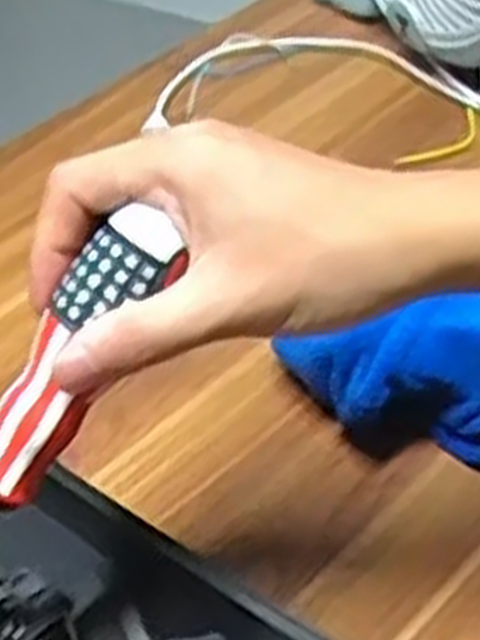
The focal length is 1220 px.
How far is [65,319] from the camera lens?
0.402 m

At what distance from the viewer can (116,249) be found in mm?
399

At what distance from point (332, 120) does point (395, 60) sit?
0.062 metres

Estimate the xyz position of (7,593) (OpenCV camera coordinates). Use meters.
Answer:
(-0.089, 0.105, 0.487)

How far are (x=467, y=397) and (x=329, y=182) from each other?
19.5 centimetres

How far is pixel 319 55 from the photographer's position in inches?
34.55

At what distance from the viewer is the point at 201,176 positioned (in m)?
0.396

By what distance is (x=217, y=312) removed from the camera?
15.30 inches

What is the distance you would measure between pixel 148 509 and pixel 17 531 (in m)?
0.062

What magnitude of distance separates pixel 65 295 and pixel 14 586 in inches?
5.68

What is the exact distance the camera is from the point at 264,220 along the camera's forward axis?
38.9cm

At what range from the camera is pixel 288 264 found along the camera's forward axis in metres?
0.386

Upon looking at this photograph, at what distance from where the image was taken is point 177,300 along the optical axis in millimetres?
389

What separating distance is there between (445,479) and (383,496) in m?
0.030

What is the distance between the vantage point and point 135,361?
391mm

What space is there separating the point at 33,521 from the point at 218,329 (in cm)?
18.1

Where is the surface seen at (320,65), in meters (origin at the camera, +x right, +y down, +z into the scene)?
(0.058, -0.184, 0.877)

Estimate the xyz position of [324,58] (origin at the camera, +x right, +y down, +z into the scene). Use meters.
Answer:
(0.061, -0.189, 0.878)
